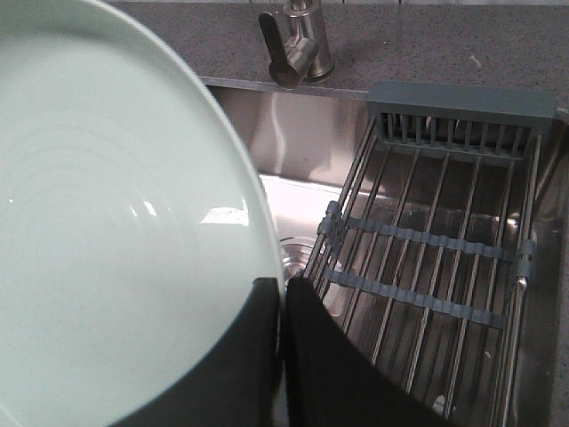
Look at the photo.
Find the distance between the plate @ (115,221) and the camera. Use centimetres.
15.8 centimetres
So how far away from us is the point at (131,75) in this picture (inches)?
5.9 inches
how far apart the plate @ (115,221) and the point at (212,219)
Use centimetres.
3.6 centimetres
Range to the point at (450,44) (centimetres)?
52.7 centimetres
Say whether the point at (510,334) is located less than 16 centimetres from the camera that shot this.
no
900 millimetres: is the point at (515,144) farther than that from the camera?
no
